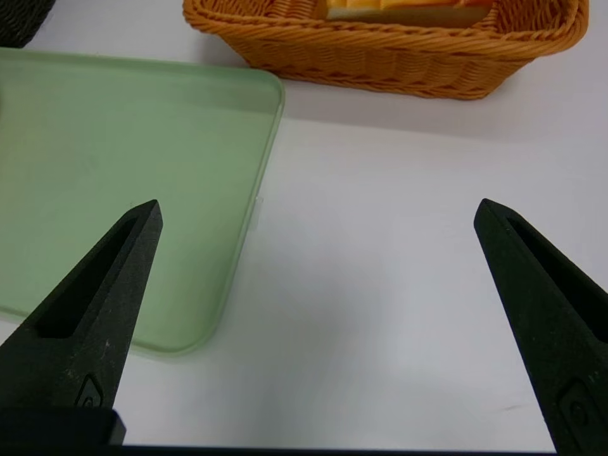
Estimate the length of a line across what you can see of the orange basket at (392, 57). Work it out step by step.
Actual size ~ 25.0 cm
Edge pixels: (234, 49), (565, 49)
Size in pixels = 565 - 234 = 331 px
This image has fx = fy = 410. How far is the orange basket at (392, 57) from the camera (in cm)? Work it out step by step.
Depth = focal length * actual size / size in pixels = 410 * 25.0 / 331 = 31.0 cm
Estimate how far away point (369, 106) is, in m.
0.37
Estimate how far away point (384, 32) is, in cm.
28.9
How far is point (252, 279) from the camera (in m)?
0.31
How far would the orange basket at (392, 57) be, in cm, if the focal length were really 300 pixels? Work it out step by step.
Depth = focal length * actual size / size in pixels = 300 * 25.0 / 331 = 22.7 cm
